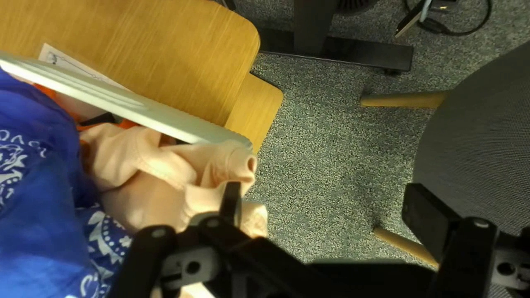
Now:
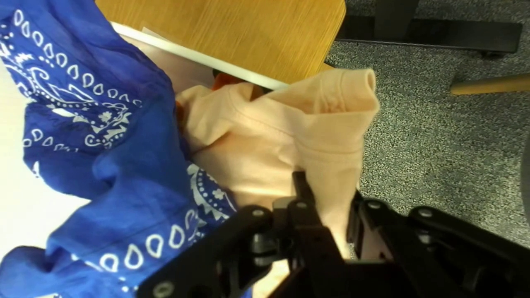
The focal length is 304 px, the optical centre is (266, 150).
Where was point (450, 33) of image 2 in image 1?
[359, 51]
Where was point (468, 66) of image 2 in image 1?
[374, 81]
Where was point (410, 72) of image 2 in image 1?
[326, 84]
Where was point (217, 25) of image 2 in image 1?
[131, 47]
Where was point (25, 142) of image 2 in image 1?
out of view
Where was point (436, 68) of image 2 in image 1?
[348, 81]
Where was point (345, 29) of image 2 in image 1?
[268, 43]
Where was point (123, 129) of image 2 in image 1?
[17, 173]
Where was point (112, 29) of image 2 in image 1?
[0, 68]
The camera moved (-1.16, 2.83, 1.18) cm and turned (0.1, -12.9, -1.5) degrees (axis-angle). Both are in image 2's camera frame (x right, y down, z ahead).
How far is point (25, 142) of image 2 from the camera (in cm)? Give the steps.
In image 1: out of view, so can't triangulate
Depth by eye ~ 23.2 cm
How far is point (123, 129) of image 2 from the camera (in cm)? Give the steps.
In image 1: (17, 173)
Lens distortion: small
With the camera's turn undone = (17, 173) rotated by (-0.1, 12.9, 1.5) degrees = (115, 166)
Disparity in y = 166 - 129 = 37 px
Pixels from centre = 166 - 150 = 16 px
Depth = (focal length * move down - pixels from centre * move ahead) / disparity = (304 * 2.83 - 16 * 1.18) / 37 = (860.32 - 18.88) / 37 = 841.44 / 37 = 22.7 cm
